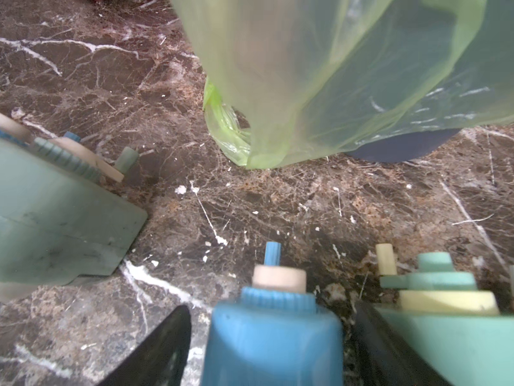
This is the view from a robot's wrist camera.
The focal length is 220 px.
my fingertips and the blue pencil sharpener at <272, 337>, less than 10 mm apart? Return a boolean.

False

